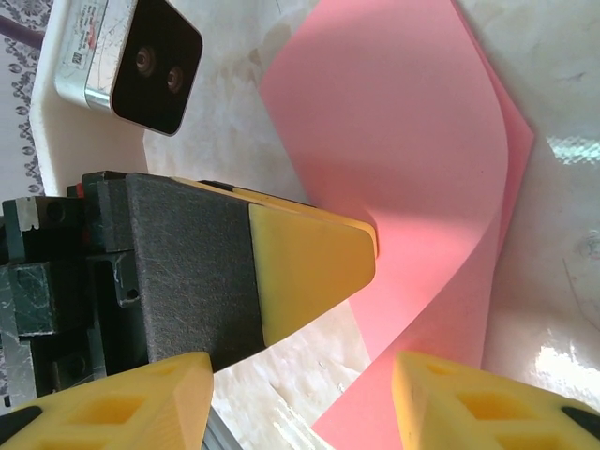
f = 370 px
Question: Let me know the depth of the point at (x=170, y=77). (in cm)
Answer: 12.2cm

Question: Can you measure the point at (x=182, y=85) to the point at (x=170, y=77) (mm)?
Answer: 7mm

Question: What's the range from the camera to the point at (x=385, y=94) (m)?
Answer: 0.131m

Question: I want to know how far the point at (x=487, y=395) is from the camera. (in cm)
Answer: 7.0cm

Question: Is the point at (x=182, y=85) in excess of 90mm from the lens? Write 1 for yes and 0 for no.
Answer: 1

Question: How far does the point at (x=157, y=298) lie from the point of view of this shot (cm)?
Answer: 8.4cm

